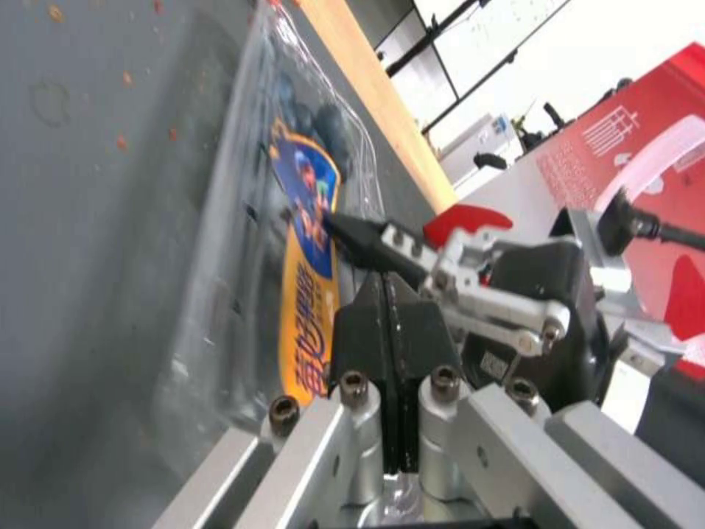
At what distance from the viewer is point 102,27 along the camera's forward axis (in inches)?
5.64

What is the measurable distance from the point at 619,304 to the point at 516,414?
0.125m

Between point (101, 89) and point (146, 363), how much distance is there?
3.20 inches

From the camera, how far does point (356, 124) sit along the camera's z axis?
0.385 metres

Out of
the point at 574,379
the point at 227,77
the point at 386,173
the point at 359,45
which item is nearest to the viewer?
the point at 574,379

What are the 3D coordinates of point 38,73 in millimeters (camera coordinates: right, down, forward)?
(-102, -47, 115)

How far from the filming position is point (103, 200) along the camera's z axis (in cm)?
11.8

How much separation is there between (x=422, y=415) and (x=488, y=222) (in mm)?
334

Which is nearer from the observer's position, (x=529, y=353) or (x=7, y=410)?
(x=7, y=410)

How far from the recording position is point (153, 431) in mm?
105

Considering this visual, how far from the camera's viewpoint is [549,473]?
0.059 meters

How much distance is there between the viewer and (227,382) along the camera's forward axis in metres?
0.133

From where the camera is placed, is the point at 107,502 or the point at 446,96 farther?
the point at 446,96

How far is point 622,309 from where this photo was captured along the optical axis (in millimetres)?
158

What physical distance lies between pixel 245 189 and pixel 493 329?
0.416 ft

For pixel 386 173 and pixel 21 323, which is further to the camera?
pixel 386 173

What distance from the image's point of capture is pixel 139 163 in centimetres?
13.5

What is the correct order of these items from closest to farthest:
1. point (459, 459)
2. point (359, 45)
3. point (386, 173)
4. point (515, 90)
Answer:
point (459, 459) → point (386, 173) → point (359, 45) → point (515, 90)

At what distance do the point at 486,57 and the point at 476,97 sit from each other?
0.253 meters

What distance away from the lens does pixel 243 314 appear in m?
0.151

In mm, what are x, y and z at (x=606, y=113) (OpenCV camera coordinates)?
(245, -109, 340)

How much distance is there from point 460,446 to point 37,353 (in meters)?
0.105

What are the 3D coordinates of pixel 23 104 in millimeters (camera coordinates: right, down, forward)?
(-100, -37, 107)
